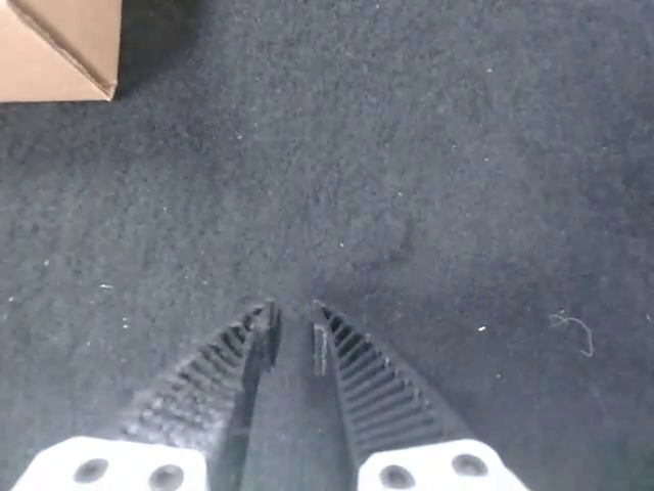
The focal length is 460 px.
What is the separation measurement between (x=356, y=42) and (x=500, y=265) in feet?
0.272

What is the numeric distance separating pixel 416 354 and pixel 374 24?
104 millimetres

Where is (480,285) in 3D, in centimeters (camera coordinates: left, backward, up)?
(-4.7, -13.7, -1.3)

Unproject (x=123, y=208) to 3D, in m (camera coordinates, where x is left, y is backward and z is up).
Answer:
(0.060, -0.140, 0.010)

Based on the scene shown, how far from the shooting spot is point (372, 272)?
0.137 metres

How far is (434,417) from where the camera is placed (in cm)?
9.1

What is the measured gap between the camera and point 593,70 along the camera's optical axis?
0.485ft

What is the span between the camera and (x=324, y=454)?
0.130 meters

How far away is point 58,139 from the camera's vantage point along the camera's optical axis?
0.143 meters

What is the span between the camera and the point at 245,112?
145 millimetres

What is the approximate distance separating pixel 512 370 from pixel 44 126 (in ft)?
0.519

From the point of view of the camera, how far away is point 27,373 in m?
0.134

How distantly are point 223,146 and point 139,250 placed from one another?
0.040 metres

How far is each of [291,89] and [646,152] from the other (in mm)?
112

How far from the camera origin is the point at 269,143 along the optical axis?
0.471ft

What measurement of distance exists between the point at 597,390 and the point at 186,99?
0.487ft

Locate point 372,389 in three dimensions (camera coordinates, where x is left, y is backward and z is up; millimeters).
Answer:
(-11, -99, -32)

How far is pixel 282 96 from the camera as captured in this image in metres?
0.146
